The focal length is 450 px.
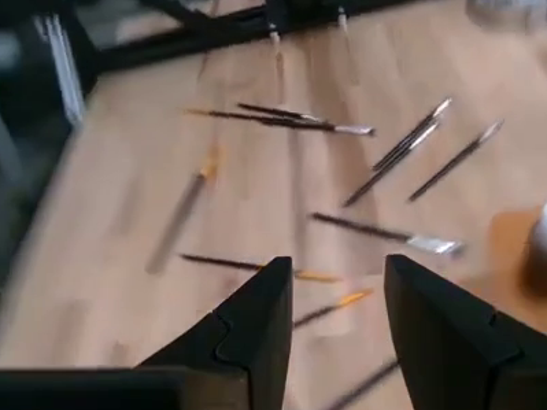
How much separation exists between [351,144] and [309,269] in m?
0.16

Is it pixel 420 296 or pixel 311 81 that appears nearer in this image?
pixel 420 296

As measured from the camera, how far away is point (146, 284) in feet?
1.49

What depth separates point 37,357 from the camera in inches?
17.15

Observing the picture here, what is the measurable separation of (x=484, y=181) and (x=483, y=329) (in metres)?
0.40

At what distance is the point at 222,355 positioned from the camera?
61 mm

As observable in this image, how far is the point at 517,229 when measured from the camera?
379 mm

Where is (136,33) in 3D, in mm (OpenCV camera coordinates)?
(-239, -301, 790)

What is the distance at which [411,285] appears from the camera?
84 mm

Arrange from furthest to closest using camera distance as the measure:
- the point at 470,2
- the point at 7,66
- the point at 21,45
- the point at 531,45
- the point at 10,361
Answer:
the point at 21,45 > the point at 7,66 > the point at 470,2 > the point at 531,45 > the point at 10,361

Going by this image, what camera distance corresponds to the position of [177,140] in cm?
59.0

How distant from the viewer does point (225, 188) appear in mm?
509

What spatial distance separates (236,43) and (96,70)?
0.23m

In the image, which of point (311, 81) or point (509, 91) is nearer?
point (509, 91)

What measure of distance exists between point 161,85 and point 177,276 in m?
0.36

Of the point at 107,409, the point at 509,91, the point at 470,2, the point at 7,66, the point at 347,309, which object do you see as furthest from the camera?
the point at 7,66

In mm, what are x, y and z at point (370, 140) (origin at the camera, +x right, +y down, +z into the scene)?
(111, -73, 497)

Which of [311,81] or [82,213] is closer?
[82,213]

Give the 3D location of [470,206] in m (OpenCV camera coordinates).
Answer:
(0.186, 0.001, 0.407)

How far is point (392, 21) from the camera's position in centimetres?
63.7

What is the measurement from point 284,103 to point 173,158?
0.16m

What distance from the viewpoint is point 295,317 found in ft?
1.27

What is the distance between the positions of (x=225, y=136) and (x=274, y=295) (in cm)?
50.1
